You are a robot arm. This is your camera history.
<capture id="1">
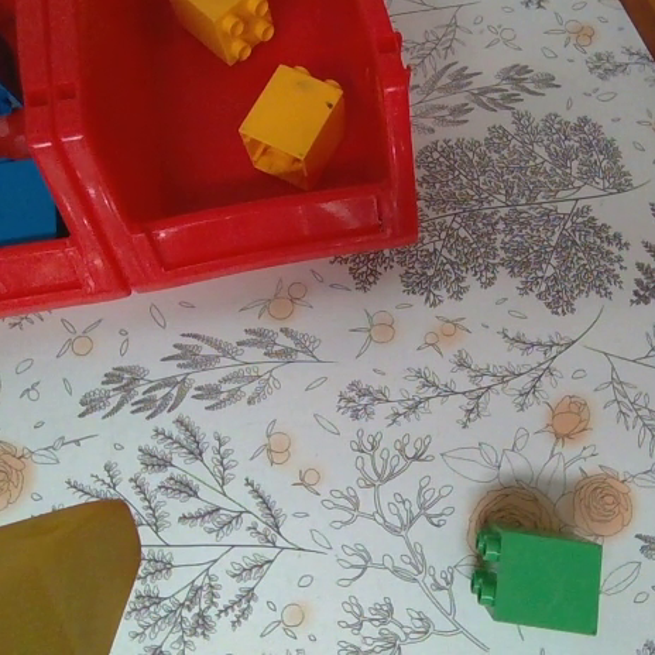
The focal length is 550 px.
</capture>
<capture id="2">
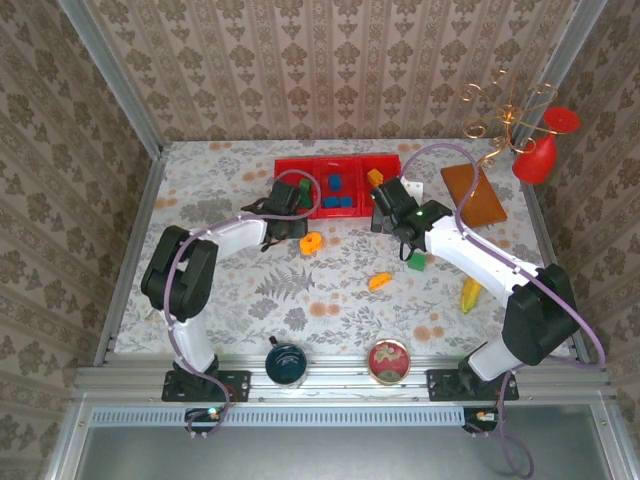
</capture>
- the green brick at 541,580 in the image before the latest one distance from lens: 202 mm
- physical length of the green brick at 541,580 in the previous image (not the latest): 48 mm
